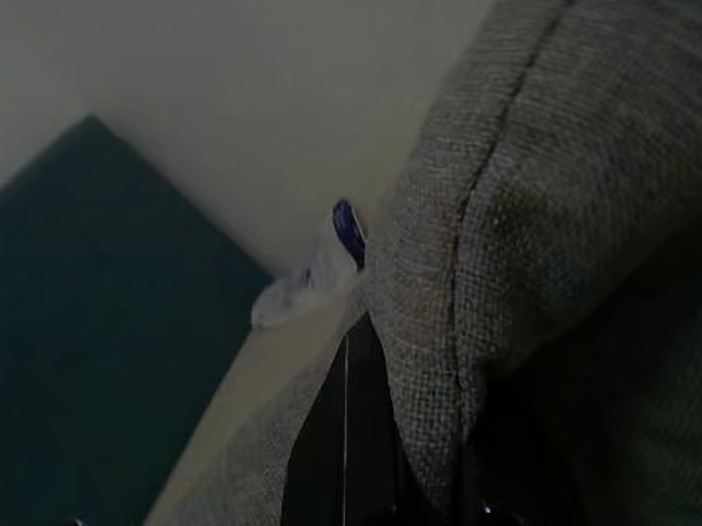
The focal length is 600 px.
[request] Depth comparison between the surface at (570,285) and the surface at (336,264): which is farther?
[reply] The surface at (336,264)
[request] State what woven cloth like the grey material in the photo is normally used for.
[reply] Woven cloth is normally used for making things such as clothing, covers and furnishings.
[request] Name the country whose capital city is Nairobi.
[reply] Nairobi is the capital city of Kenya.
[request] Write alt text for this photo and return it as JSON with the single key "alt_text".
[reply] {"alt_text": "Coarse grey woven fabric with a dark seam close to the camera, with a small white and blue item and a dark teal shape behind it."}
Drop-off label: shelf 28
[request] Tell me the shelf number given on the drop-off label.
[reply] The drop-off label gives shelf number 28.
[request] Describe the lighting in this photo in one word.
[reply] Dim
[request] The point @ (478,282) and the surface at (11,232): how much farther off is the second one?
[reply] 35.2 in
